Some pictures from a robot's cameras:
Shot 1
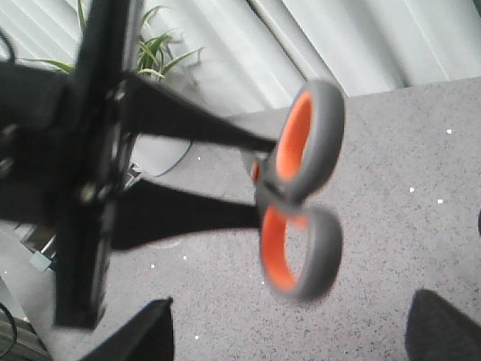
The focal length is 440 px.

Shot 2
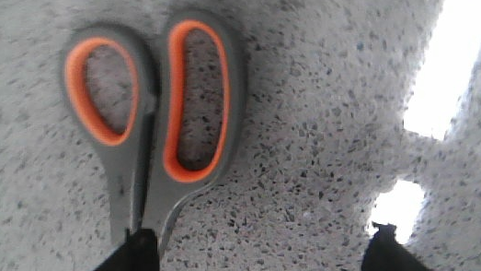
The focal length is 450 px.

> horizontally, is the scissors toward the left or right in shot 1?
right
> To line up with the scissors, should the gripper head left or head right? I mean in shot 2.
left
